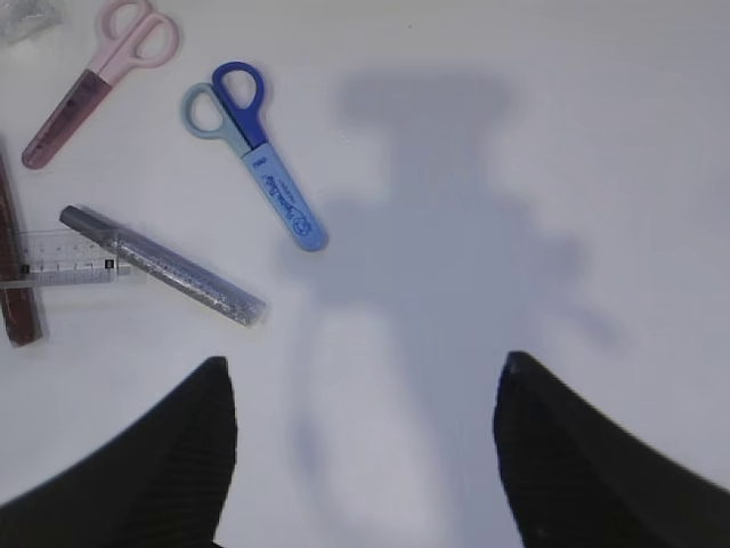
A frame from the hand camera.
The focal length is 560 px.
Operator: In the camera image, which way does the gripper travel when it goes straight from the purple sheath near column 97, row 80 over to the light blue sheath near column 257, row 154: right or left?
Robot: right
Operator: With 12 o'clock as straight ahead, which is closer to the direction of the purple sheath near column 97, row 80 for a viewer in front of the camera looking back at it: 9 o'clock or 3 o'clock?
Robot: 3 o'clock
